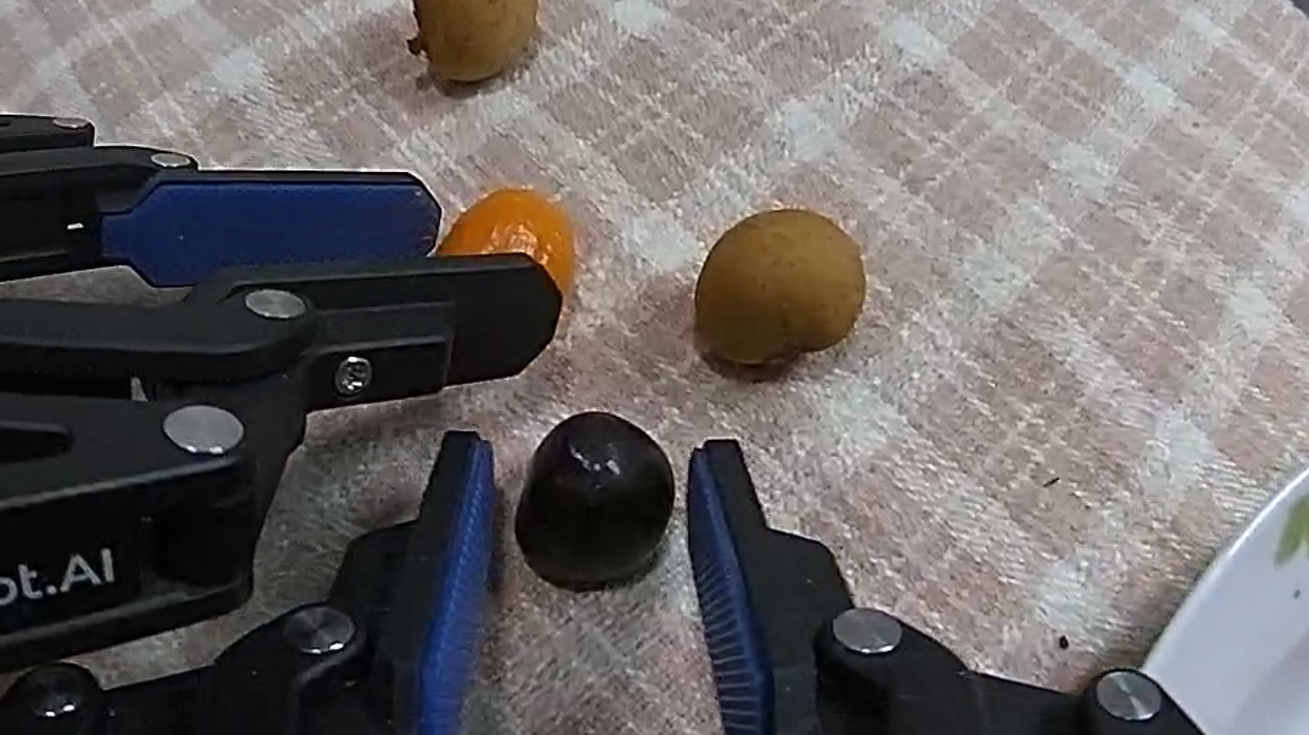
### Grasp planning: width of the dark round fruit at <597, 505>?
roughly 0.021 metres

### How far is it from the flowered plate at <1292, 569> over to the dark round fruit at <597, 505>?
roughly 0.103 metres

